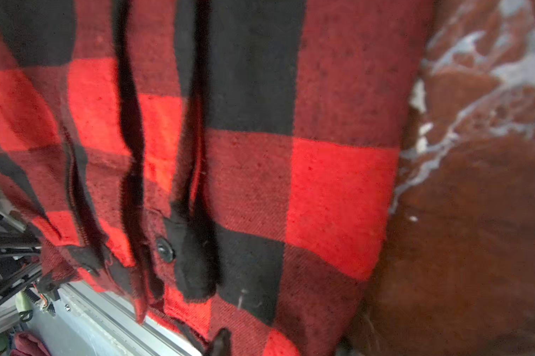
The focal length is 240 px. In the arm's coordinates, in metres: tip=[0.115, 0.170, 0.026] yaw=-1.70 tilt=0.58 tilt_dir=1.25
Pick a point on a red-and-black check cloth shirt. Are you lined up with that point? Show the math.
Red-and-black check cloth shirt: pixel (192, 123)
Where the gripper would land: (280, 329)
Offset right in the image: about -0.036 m
Offset up in the image: about 0.075 m
Image right, in the arm's axes = (cos(yaw), sin(yaw)) = (cos(-1.70), sin(-1.70)) = (-0.129, -0.992)
Image up, in the arm's axes = (-sin(yaw), cos(yaw)) = (0.992, -0.129)
Move = offset right * image right + offset up * image up = -0.036 * (-0.129, -0.992) + 0.075 * (0.992, -0.129) = (0.079, 0.026) m
Target = tip + move = (0.115, 0.170) + (0.079, 0.026) = (0.194, 0.196) m
Distance to move = sqrt(0.079^2 + 0.026^2) = 0.083 m
Lined up (within 0.02 m)? 0.083 >= 0.02, so no
